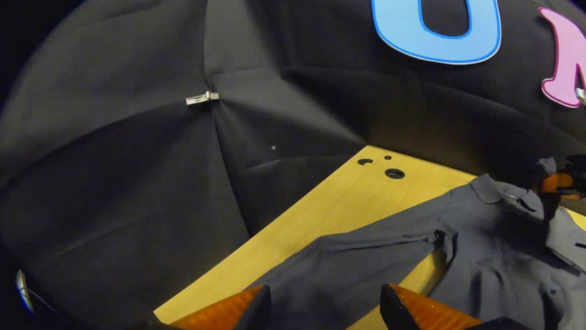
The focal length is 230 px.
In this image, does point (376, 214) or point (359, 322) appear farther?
point (376, 214)

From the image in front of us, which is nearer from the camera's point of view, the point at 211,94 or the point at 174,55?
the point at 174,55

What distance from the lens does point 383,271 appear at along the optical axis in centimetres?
26.8

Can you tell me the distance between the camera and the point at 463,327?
5.5cm

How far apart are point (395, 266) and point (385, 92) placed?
1.528ft

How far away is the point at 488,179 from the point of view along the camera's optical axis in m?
0.423

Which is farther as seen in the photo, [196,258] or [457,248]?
[196,258]

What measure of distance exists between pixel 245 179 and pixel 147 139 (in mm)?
353

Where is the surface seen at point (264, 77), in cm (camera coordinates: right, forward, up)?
(-9.7, 65.4, 31.2)

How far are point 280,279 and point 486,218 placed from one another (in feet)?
1.445

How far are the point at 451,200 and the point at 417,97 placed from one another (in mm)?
294

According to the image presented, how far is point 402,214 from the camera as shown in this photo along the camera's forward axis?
15.09 inches

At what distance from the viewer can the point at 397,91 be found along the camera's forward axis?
0.498 meters

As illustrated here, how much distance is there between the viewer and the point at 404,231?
33.3 cm

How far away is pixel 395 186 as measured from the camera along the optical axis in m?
0.495

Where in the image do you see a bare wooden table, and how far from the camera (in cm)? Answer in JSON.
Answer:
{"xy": [332, 206], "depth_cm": 46.3}

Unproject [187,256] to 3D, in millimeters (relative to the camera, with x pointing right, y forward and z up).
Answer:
(-375, 655, -338)

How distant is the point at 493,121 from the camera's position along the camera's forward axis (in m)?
0.362
